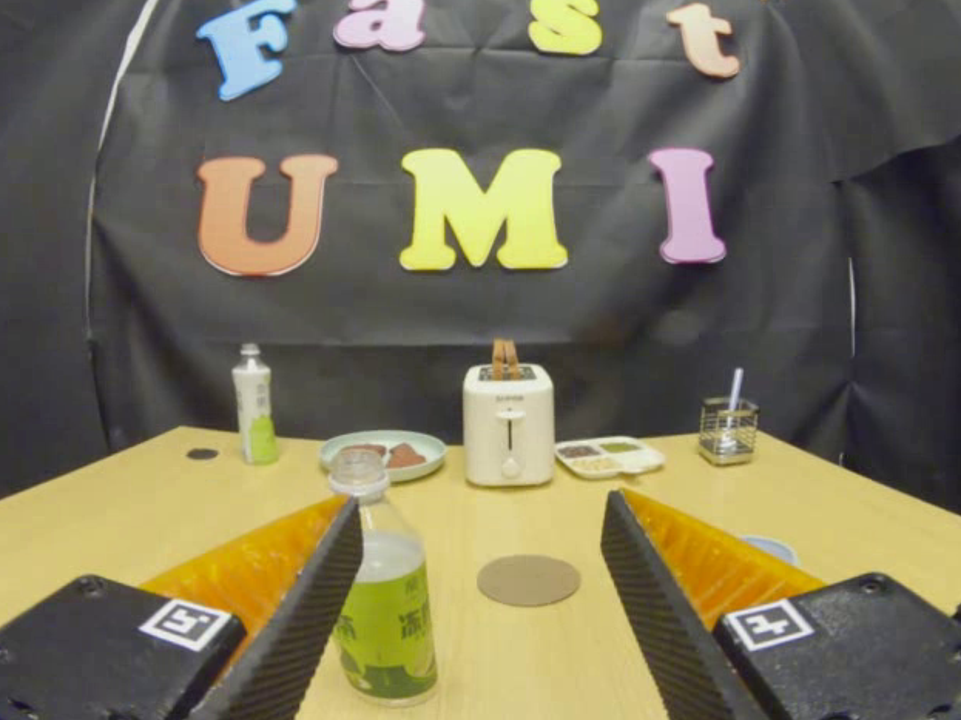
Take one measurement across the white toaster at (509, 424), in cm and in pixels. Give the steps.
Physical size ≈ 12.3 cm
Endpoints: (465, 424), (554, 424)
Apparent size = 554 − 465 = 89 px
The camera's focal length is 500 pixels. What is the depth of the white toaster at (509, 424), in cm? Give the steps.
Distance from the camera = focal length × physical size ÷ apparent size = 500 × 12.3 ÷ 89 = 69.1 cm
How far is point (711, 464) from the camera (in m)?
0.70
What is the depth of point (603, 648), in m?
0.28
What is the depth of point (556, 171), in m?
1.04
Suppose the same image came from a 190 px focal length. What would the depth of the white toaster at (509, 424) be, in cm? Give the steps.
Distance from the camera = focal length × physical size ÷ apparent size = 190 × 12.3 ÷ 89 = 26.3 cm
